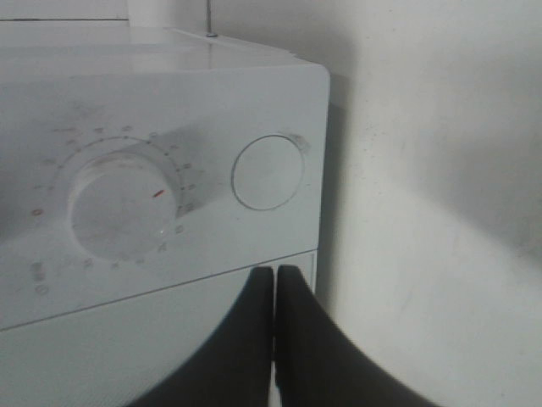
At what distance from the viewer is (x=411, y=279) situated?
179mm

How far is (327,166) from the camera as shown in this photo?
0.758 ft

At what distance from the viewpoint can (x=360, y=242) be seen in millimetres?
211

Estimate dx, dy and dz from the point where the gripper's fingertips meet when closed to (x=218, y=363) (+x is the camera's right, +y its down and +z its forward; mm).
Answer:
(-9, -2, -49)

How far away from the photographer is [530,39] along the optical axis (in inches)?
4.71

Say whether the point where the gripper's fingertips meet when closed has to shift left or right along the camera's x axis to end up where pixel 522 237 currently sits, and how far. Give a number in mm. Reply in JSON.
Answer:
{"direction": "right", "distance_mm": 76}

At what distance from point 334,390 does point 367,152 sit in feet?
0.474

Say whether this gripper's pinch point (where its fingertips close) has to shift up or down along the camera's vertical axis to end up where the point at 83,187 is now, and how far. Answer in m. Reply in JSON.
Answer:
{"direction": "up", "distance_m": 0.031}

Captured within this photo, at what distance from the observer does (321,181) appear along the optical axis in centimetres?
20.4

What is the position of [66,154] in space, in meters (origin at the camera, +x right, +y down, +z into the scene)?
(-0.074, -0.012, 0.153)

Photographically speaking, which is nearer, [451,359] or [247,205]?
[451,359]

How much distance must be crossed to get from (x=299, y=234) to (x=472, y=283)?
0.084 meters

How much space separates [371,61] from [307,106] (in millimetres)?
34

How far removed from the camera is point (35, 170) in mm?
151

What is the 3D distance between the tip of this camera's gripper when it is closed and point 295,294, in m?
0.023

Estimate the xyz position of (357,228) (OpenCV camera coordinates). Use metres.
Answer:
(0.043, 0.021, 0.212)

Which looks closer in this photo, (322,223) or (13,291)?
(13,291)

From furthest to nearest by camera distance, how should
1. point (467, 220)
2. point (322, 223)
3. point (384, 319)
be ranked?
point (322, 223) → point (384, 319) → point (467, 220)

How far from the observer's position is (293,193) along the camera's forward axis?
20.0cm

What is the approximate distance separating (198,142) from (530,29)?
0.385ft

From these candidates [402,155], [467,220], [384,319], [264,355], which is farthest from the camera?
[384,319]

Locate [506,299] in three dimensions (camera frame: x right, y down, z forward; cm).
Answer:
(7.5, 3.6, 13.7)

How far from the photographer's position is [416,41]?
0.160 m

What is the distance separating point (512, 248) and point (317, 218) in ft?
0.310

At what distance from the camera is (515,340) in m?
0.136

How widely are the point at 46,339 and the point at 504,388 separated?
0.173 m

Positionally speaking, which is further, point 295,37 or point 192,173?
point 295,37
